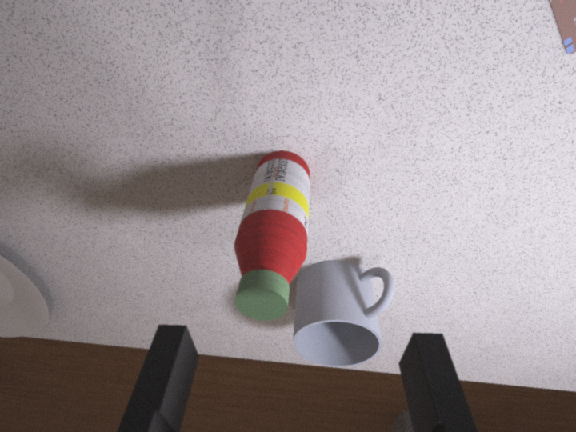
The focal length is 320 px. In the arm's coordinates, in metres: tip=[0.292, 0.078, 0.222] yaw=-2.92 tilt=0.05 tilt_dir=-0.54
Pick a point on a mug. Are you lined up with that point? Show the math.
Mug: at (339, 302)
Where the gripper would land: (309, 137)
Offset right in the picture ≈ 0.035 m
Offset up in the picture ≈ -0.143 m
Picture right, in the arm's axes = (cos(yaw), sin(yaw)) = (cos(-2.92), sin(-2.92)) = (-0.976, -0.220)
Picture up, in the arm's axes = (-sin(yaw), cos(yaw)) = (0.220, -0.976)
Move = offset right × picture right + offset up × picture up = 0.035 × (-0.976, -0.220) + (-0.143) × (0.220, -0.976) = (-0.066, 0.132) m
Target = tip + move = (0.292, 0.078) + (-0.066, 0.132) = (0.226, 0.210) m
Length of the move = √((-0.066)² + 0.132²) = 0.148 m
Lined up (within 0.02 m)? 0.148 ≥ 0.02, so no
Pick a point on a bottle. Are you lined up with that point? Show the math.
Bottle: at (273, 235)
Where the gripper would land: (309, 137)
Offset right in the picture ≈ -0.019 m
Offset up in the picture ≈ -0.016 m
Picture right, in the arm's axes = (cos(yaw), sin(yaw)) = (cos(-2.92), sin(-2.92)) = (-0.976, -0.220)
Picture up, in the arm's axes = (-sin(yaw), cos(yaw)) = (0.220, -0.976)
Move = offset right × picture right + offset up × picture up = -0.019 × (-0.976, -0.220) + (-0.016) × (0.220, -0.976) = (0.015, 0.020) m
Target = tip + move = (0.292, 0.078) + (0.015, 0.020) = (0.307, 0.098) m
Length of the move = √(0.015² + 0.020²) = 0.025 m
Lined up (within 0.02 m)? 0.025 ≥ 0.02, so no
